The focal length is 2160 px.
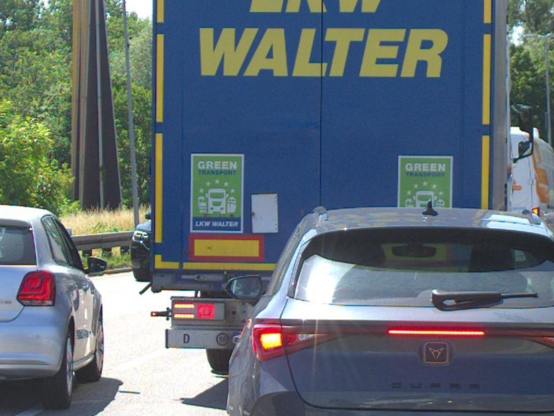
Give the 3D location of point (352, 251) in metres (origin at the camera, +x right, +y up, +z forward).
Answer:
(0.32, -0.18, 9.12)

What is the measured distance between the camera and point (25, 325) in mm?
14584

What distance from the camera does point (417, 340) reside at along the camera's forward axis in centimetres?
860

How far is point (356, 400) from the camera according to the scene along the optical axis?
28.0 feet

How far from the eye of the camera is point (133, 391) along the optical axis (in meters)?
16.7

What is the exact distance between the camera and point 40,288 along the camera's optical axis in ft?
48.3

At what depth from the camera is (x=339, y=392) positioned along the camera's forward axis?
857cm

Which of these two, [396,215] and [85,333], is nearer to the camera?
[396,215]

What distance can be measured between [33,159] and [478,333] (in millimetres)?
40868

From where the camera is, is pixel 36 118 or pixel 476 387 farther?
pixel 36 118

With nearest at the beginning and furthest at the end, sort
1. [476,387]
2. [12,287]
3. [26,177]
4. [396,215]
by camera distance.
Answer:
[476,387] → [396,215] → [12,287] → [26,177]

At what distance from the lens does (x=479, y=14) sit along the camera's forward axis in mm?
15877

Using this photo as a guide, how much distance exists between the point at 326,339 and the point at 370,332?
0.20 meters

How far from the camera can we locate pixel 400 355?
338 inches

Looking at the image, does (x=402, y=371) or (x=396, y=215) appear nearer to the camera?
(x=402, y=371)

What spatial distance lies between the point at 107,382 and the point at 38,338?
2953 millimetres

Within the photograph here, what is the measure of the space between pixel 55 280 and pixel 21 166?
34.4 m

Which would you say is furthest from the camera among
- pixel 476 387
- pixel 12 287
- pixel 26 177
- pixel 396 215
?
pixel 26 177

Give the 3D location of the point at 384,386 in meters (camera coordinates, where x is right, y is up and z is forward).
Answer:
(0.43, -0.70, 8.61)

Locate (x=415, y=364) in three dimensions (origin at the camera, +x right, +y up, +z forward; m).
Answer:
(0.55, -0.61, 8.55)

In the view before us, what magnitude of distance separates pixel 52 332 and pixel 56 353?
0.64 ft

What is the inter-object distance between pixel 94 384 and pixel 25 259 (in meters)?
1.64

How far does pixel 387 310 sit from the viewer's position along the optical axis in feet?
28.3
